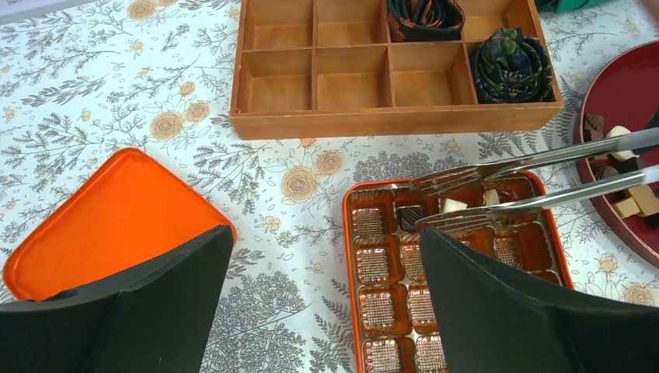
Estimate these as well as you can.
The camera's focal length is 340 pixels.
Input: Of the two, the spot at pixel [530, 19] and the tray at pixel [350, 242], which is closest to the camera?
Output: The tray at pixel [350, 242], it seems.
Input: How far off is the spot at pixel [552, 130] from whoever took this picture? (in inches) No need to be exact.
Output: 15 inches from the camera.
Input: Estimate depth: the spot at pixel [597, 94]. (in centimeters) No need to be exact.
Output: About 39 centimeters from the camera.
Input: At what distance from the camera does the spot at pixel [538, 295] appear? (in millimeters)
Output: Depth: 74 millimeters.
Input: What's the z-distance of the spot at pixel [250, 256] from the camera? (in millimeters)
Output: The depth is 345 millimeters.
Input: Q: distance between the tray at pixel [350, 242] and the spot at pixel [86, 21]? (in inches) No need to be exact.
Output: Just about 19 inches.
